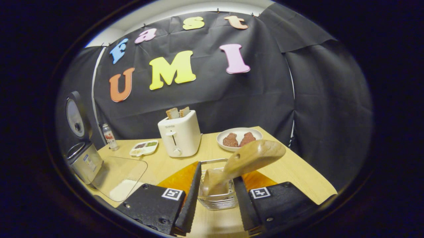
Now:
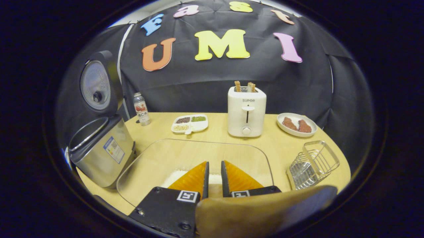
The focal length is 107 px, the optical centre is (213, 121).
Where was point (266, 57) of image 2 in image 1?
[211, 75]
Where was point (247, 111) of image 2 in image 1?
[171, 135]
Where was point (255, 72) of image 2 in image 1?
[201, 93]
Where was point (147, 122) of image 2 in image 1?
[116, 148]
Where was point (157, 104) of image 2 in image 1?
[125, 133]
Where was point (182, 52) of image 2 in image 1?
[139, 82]
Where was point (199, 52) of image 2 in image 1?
[153, 81]
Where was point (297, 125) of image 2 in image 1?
[241, 139]
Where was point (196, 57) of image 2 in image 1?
[151, 87]
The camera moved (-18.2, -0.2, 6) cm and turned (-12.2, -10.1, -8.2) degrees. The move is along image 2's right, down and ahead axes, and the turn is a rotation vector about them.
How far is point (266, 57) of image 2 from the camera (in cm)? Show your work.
In image 1: (211, 75)
Lens distortion: too large to triangulate
Estimated depth ≈ 49.1 cm
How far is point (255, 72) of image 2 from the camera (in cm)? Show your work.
In image 1: (201, 93)
Lens distortion: too large to triangulate
Estimated depth ≈ 55.3 cm
